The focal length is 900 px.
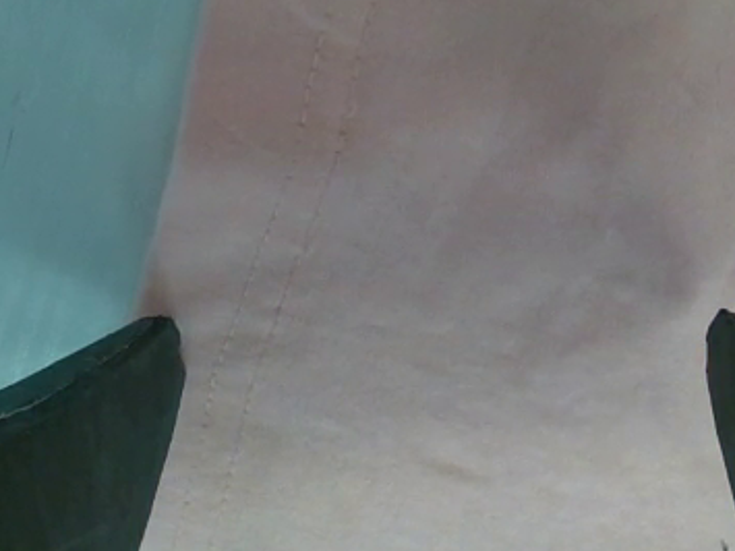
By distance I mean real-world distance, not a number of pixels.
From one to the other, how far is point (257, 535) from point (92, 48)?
0.317 ft

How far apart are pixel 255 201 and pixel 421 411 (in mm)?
50

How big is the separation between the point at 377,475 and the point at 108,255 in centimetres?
6.5

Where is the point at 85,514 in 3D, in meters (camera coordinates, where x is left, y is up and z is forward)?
(0.034, -0.029, 0.117)

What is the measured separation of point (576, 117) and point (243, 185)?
5.5cm

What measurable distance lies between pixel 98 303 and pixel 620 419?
97mm

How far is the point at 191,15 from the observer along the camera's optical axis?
0.442 feet

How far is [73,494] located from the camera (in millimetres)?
113

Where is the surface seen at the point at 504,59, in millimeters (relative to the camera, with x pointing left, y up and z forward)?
(-22, 34, 138)

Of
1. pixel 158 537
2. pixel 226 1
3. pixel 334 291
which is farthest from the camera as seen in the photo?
pixel 158 537

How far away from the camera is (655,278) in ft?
0.514

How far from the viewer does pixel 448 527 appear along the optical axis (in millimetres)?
181

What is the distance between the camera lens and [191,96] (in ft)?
0.461

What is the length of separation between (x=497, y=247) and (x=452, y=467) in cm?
4.7

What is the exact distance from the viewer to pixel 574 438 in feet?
0.563

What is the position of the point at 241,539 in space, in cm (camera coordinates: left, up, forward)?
(2.4, -5.1, 18.0)

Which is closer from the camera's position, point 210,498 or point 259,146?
point 259,146

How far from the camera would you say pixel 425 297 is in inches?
6.19

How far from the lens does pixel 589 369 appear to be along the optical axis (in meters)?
0.165

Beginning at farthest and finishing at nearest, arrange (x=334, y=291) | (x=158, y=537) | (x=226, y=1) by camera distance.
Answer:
(x=158, y=537) → (x=334, y=291) → (x=226, y=1)

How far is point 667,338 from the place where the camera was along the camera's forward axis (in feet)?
0.532

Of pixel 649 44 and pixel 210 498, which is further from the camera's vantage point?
pixel 210 498

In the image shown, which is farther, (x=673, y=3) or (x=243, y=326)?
(x=243, y=326)
